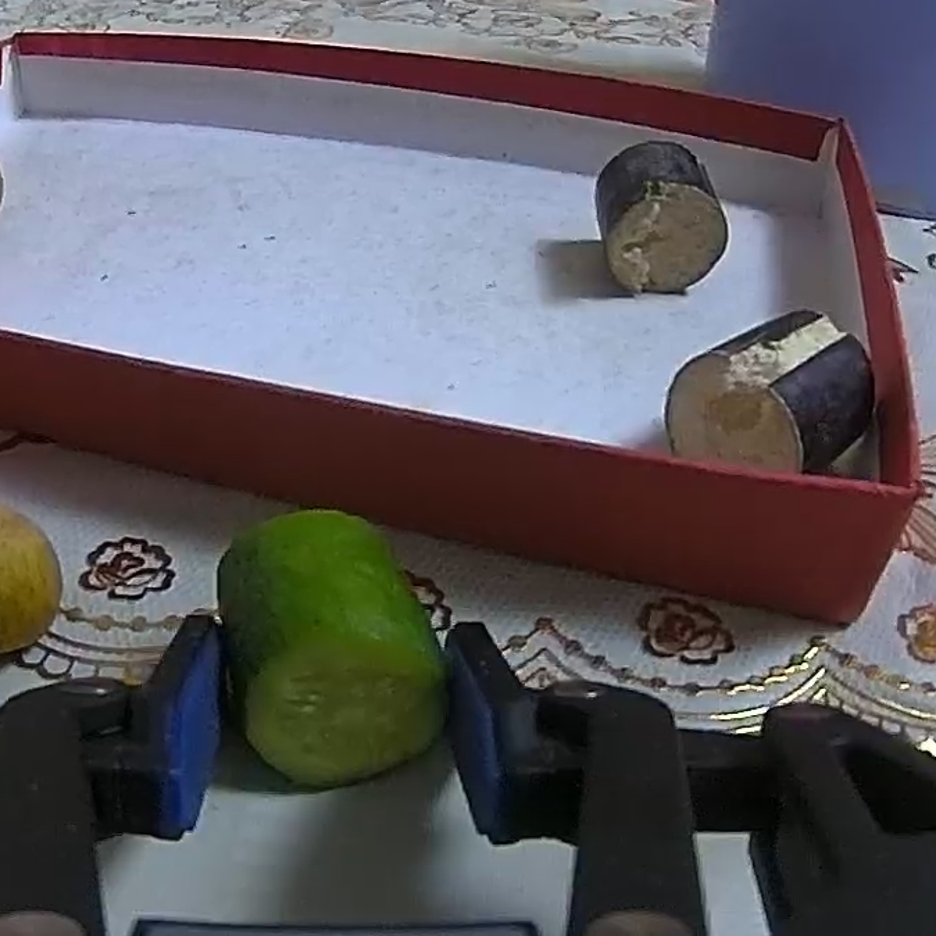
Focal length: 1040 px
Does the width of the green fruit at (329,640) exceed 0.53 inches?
Yes
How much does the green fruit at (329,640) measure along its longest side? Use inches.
1.5
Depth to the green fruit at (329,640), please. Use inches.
5.0
